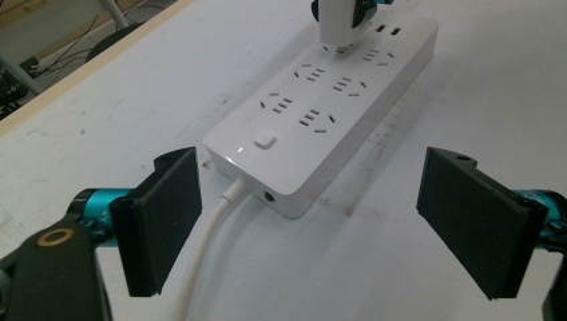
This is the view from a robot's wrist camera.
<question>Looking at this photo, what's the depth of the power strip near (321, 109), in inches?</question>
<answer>about 8.2 inches</answer>
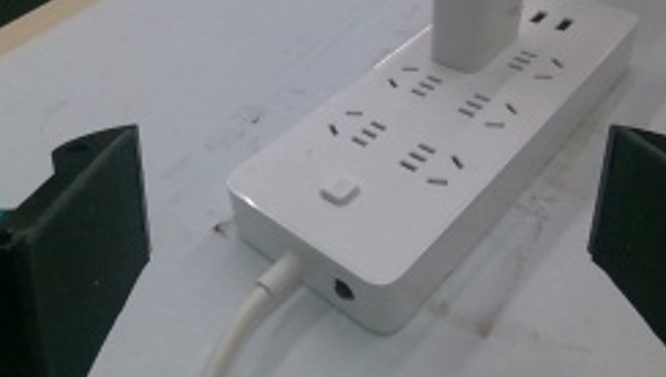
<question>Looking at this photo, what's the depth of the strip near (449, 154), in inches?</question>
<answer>about 9.5 inches</answer>
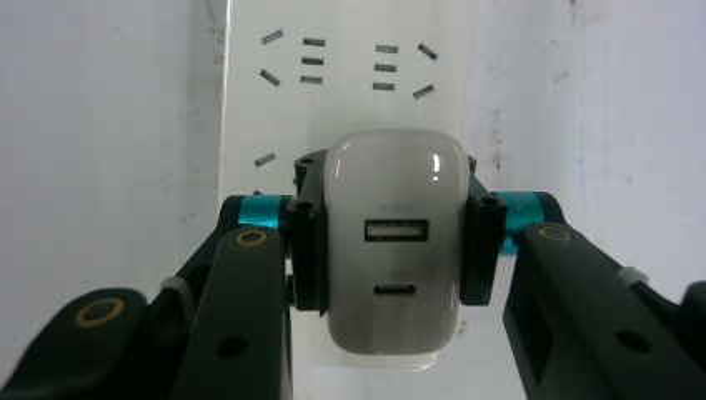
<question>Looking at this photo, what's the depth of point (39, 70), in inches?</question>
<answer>about 6.0 inches</answer>
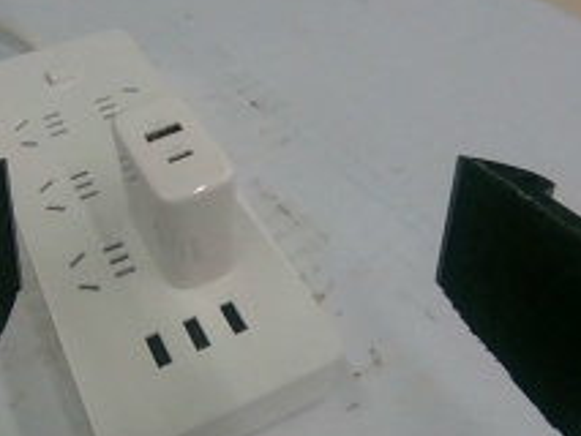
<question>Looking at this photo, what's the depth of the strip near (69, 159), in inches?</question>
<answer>about 9.6 inches</answer>
